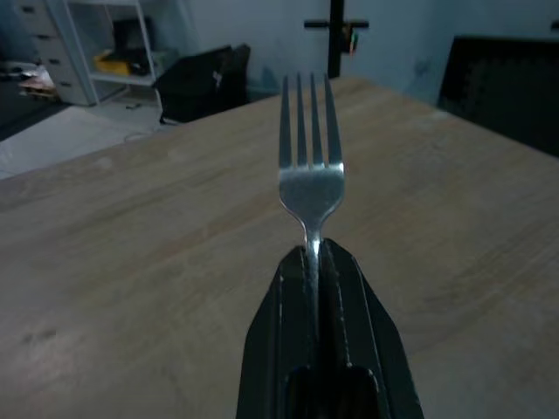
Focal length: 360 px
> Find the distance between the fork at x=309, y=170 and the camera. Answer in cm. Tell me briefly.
Close to 12.7cm.
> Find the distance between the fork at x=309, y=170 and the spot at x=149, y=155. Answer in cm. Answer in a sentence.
It's about 37.0cm.
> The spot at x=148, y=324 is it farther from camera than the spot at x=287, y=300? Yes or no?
Yes.
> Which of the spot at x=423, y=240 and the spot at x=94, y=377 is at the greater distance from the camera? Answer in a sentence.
That's the spot at x=423, y=240.
